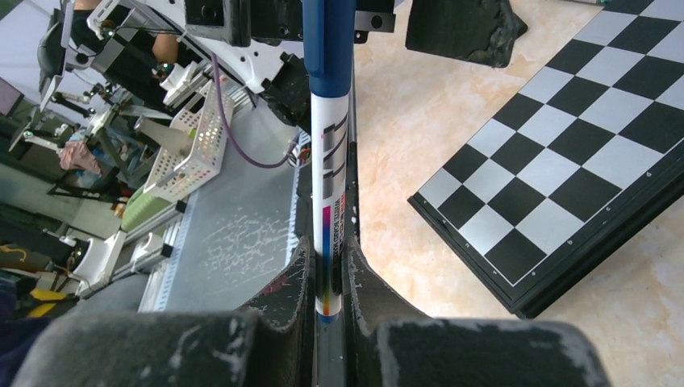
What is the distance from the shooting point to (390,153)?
1.610ft

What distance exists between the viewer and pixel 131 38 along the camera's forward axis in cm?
77.5

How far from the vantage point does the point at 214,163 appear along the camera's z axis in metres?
0.82

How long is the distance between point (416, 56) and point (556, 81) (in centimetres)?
26.9

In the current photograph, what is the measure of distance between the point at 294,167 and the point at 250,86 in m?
0.17

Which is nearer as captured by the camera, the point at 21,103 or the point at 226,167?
the point at 226,167

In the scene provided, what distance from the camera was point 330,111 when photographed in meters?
0.09

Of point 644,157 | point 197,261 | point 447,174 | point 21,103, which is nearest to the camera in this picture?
point 644,157

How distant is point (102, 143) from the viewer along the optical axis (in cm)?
286.2

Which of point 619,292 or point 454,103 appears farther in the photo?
point 454,103

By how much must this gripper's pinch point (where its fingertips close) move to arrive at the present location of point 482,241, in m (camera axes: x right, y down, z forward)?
(0.127, 0.020, 0.156)

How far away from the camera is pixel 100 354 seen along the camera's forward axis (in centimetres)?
3.2

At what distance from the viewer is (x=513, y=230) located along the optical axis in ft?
0.96

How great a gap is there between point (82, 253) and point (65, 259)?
4.6cm

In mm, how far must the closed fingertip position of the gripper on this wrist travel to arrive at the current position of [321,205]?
44

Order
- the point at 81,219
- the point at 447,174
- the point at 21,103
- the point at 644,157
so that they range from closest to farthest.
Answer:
the point at 644,157 → the point at 447,174 → the point at 21,103 → the point at 81,219

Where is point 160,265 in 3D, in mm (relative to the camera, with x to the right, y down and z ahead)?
(-413, 159, 790)

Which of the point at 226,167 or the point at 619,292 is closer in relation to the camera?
the point at 619,292

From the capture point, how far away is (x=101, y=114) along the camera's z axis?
2.69 meters

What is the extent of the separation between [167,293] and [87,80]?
115.92 inches

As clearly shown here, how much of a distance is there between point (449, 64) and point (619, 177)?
30.2 cm

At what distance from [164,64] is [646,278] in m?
1.59

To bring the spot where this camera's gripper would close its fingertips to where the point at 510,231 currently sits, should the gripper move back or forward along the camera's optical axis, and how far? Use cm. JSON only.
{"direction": "forward", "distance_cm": 14.4}

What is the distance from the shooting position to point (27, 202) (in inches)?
140.49

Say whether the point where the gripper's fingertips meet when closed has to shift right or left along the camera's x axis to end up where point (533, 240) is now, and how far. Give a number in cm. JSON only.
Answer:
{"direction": "right", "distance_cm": 15.8}

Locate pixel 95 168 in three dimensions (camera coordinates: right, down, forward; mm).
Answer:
(-2151, -243, 3010)

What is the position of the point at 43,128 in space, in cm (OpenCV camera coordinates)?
(-263.6, -59.4, 303.6)
